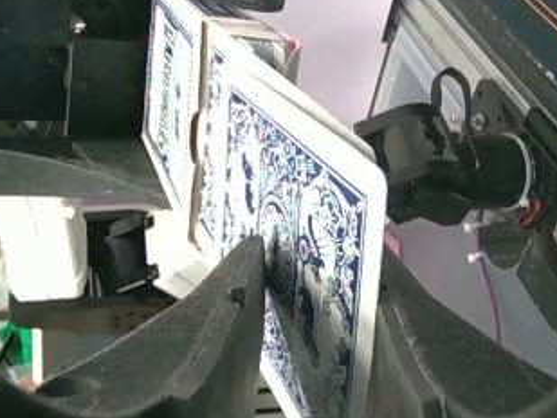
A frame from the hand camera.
(1) Distance of the spot at column 404, row 179 from the lens?
Solution: The spot at column 404, row 179 sits about 20.2in away.
(2) What's the depth of the spot at column 456, row 2 in this frame?
Solution: It's 27.0in away.
(3) how far away is the spot at column 404, row 179 from the spot at column 49, row 45
Solution: Looks like 12.4in.
(4) In terms of depth, which comes first from the camera: the spot at column 49, row 45 or the spot at column 442, row 190?
Solution: The spot at column 49, row 45 is nearer.
